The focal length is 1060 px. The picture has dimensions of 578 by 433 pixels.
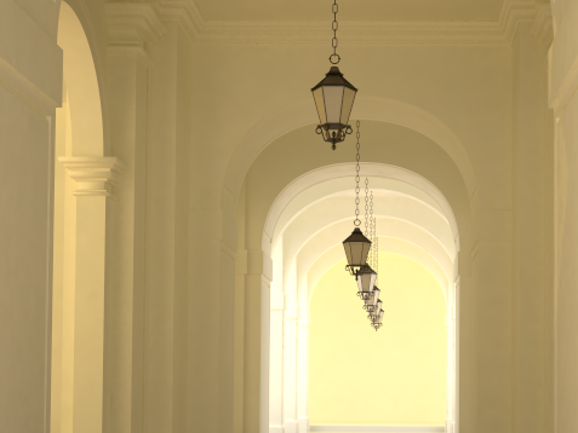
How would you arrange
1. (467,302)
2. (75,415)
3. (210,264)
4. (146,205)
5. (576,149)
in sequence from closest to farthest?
(576,149), (75,415), (146,205), (210,264), (467,302)

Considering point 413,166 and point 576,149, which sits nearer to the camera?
point 576,149

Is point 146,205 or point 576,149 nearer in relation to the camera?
point 576,149

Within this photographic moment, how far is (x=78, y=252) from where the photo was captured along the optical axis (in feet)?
42.6

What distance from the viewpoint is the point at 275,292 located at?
28.4 meters

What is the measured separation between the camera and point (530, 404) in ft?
43.4

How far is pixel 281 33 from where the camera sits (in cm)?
1527

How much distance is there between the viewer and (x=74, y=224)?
13410mm

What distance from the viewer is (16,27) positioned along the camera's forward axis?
282 inches

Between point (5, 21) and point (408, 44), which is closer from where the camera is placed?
point (5, 21)

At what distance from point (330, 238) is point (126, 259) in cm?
1944

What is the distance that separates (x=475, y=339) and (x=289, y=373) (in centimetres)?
1743

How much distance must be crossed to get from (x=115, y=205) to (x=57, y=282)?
6.84 meters

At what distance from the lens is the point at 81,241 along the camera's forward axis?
13.0 metres

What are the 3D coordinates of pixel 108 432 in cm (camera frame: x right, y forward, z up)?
(-219, 1290, -263)

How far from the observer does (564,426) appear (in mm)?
6825

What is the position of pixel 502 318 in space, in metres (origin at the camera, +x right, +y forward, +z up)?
(2.94, 14.43, -1.40)

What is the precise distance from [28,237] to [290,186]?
12.7 meters

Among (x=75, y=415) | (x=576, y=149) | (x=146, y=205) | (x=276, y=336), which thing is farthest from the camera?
(x=276, y=336)

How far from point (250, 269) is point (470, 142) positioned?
5934mm

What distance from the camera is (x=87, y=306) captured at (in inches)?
507

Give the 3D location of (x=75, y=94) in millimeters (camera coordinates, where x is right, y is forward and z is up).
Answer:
(-2475, 12982, 1392)

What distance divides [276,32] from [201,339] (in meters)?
4.41
